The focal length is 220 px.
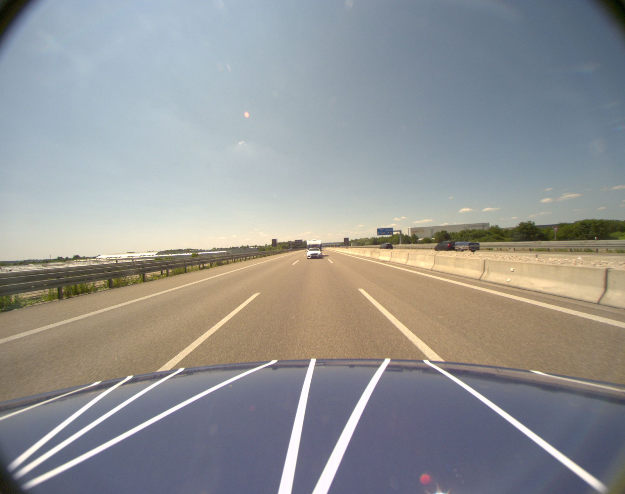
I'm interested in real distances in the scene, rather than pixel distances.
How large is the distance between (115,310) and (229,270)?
10.4 metres

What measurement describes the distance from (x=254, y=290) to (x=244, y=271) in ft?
24.8

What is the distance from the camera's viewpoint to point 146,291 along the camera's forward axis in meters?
9.48

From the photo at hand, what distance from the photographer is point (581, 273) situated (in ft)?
17.5

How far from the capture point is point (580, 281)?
17.5 ft

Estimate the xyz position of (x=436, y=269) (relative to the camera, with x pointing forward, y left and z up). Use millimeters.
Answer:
(11638, -6487, -1036)

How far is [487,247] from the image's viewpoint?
24320 millimetres

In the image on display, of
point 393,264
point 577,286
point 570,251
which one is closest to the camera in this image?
point 577,286

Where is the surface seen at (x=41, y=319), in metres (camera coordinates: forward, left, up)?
(5.78, 7.17, -1.85)

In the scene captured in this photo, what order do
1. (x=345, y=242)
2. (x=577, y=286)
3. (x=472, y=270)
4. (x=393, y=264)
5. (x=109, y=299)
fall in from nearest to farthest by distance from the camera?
(x=577, y=286) < (x=109, y=299) < (x=472, y=270) < (x=393, y=264) < (x=345, y=242)

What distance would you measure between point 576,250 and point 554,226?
65.9ft

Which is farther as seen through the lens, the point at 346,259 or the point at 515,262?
the point at 346,259

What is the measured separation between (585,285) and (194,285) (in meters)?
13.3

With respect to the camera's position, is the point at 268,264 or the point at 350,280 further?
the point at 268,264

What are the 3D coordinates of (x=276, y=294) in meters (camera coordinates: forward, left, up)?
(7.87, 1.33, -1.60)

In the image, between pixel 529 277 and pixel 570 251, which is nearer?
pixel 529 277

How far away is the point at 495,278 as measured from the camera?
7.84 meters

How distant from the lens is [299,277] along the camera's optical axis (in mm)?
11879

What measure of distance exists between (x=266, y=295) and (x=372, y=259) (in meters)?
16.4

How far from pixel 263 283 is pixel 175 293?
3500mm

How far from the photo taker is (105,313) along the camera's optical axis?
6.22 meters

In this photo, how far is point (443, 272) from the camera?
1083 cm

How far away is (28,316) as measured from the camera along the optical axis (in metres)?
6.13
